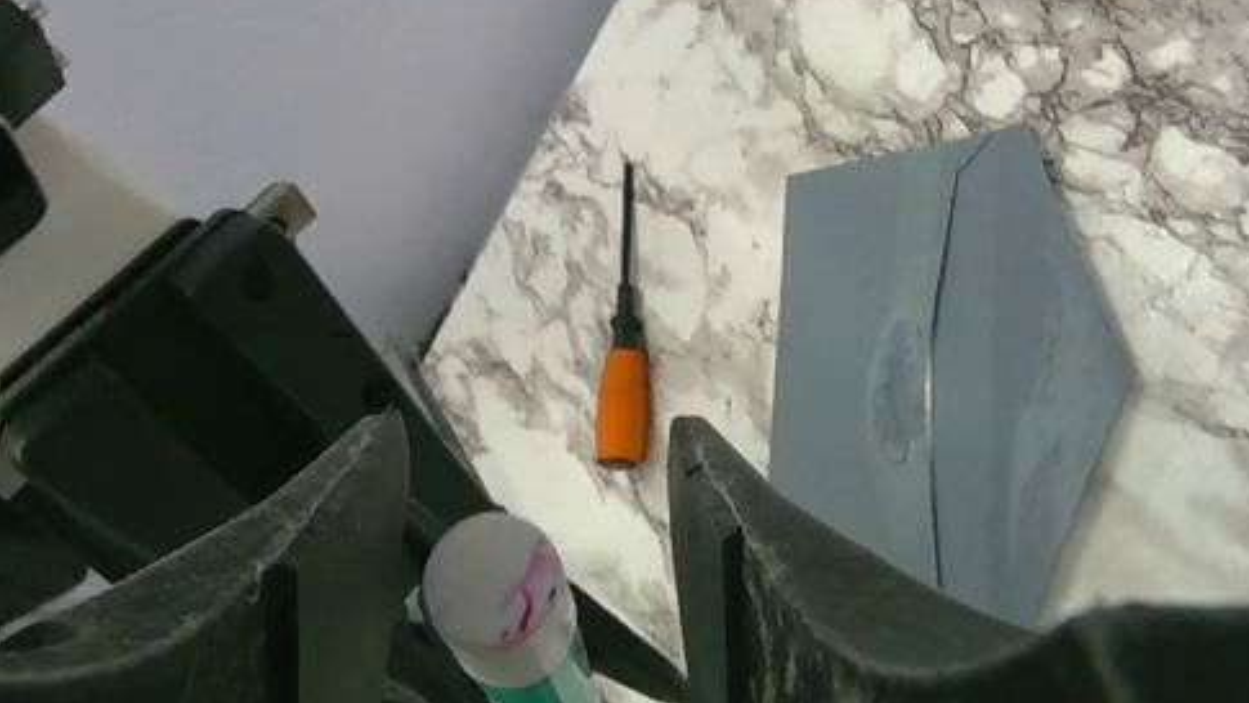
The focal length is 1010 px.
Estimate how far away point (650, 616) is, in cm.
52.6
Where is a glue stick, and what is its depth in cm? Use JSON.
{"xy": [500, 606], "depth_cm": 14.0}
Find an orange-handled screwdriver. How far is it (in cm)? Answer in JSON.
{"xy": [627, 374], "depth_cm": 55.3}
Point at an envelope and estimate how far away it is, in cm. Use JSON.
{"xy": [954, 384], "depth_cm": 41.9}
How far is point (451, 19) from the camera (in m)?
0.675
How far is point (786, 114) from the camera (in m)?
0.526
